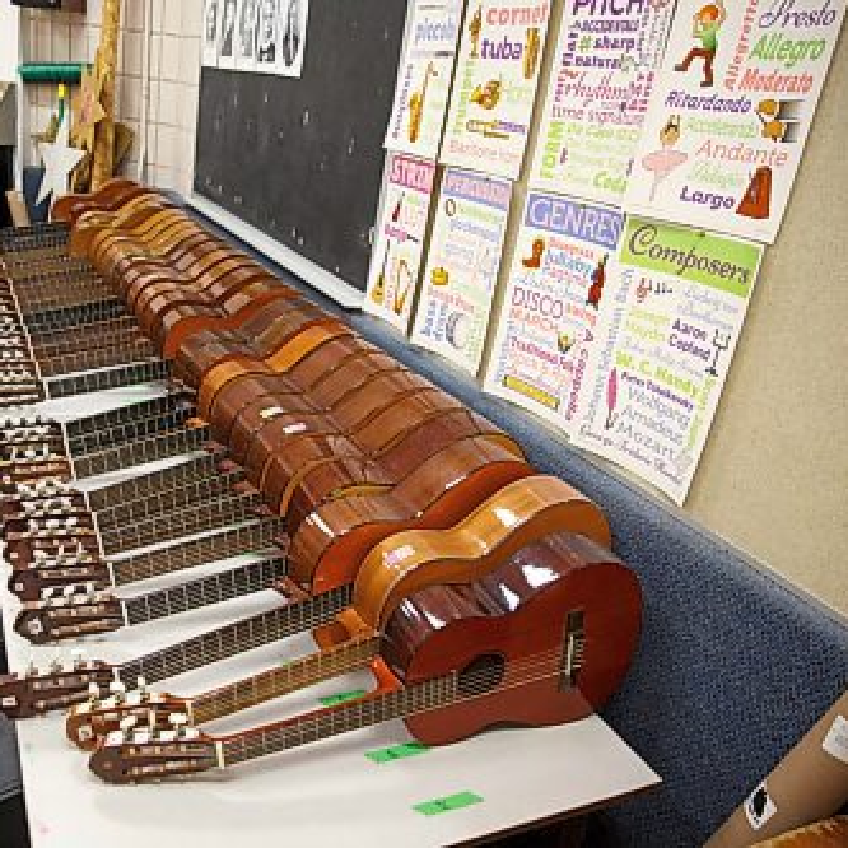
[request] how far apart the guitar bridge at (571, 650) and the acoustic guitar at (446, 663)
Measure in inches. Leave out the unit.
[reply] 9.6
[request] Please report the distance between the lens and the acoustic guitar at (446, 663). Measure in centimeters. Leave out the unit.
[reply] 173.4
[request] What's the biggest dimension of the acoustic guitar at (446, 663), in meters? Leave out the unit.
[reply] 0.949
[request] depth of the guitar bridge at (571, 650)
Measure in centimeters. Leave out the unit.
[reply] 181.8
